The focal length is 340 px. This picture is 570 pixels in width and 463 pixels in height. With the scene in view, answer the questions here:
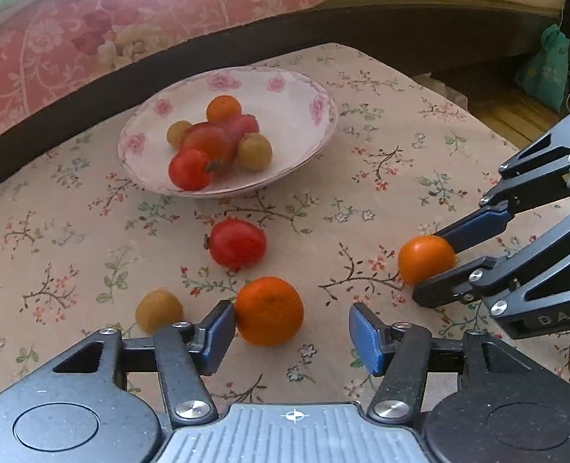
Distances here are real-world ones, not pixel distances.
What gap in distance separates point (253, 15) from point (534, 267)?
1.288 ft

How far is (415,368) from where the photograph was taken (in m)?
0.075

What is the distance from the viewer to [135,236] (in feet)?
0.759

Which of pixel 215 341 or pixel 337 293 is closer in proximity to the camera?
pixel 215 341

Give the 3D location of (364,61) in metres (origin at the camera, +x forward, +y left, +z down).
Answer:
(0.382, -0.100, -0.216)

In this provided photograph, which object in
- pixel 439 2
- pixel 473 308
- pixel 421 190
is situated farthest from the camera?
pixel 439 2

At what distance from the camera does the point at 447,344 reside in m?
0.090

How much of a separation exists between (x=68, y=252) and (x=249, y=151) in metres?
0.162

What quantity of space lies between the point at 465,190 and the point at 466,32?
1.899ft

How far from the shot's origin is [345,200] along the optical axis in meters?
0.243

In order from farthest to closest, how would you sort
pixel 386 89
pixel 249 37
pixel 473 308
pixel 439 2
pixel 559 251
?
pixel 439 2 > pixel 249 37 > pixel 386 89 > pixel 473 308 > pixel 559 251

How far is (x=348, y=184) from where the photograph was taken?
0.251 meters

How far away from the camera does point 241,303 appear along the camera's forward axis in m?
0.163

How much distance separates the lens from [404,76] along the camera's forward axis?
0.358m

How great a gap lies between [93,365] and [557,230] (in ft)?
0.564

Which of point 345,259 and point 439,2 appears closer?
point 345,259

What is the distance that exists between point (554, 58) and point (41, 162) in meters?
1.319

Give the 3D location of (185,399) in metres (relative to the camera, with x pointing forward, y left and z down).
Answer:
(0.062, 0.021, 0.035)

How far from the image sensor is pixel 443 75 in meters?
0.746

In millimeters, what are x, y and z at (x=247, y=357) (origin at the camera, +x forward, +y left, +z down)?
(175, 21, 69)

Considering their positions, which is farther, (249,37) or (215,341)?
(249,37)

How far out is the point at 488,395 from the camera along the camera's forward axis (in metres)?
0.054

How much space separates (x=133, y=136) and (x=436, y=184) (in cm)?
25.5
